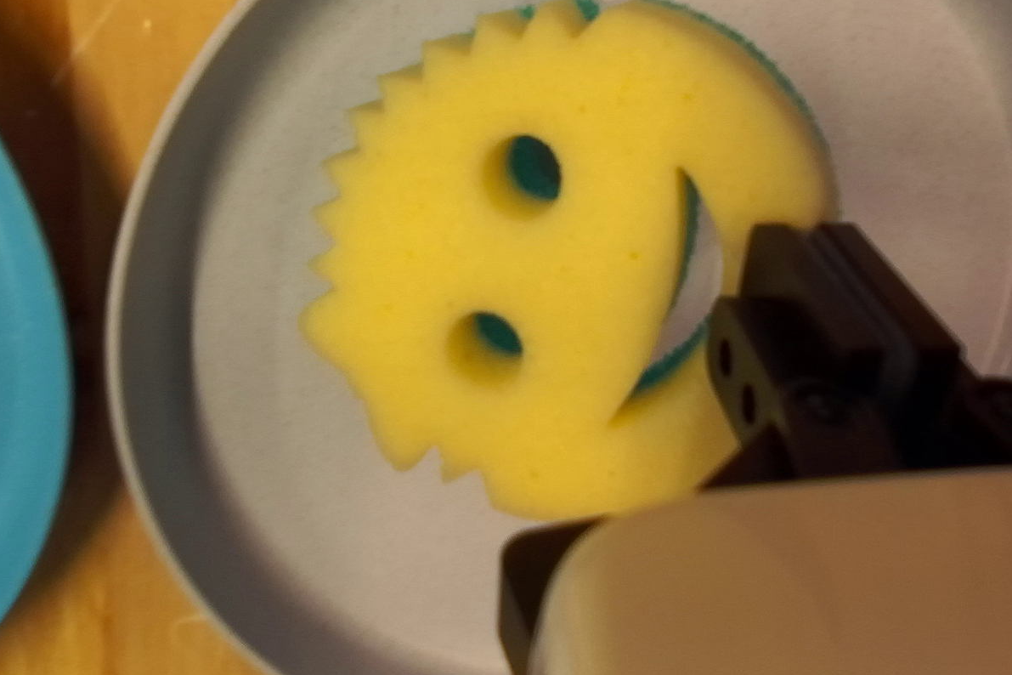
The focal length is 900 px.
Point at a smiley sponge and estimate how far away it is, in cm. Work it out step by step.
Position in the image: (504, 266)
Endpoints: (457, 475), (656, 0)
Apparent size = sqrt((656 - 457)^2 + (475 - 0)^2) = 515 px
True size ≈ 9.8 cm
Depth = focal length * true size / apparent size = 900 * 9.8 / 515 = 17.1 cm
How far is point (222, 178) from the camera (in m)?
0.209
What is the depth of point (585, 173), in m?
0.162
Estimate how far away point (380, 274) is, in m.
0.180
